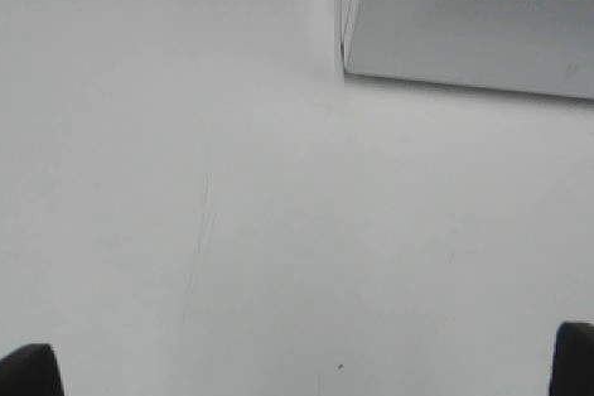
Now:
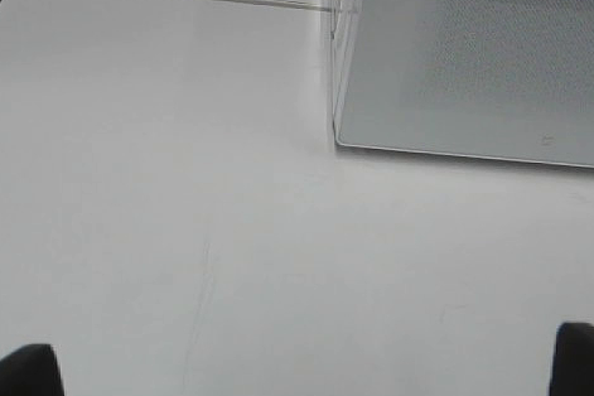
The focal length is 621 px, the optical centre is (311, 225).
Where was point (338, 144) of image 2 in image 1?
[347, 71]
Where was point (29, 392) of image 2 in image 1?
on the gripper
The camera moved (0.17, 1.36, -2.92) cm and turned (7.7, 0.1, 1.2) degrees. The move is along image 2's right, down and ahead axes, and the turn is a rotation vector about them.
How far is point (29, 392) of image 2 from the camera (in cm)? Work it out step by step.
Same point in image 1: it moves with the camera, so can't triangulate
Depth by eye ≈ 10.6 cm
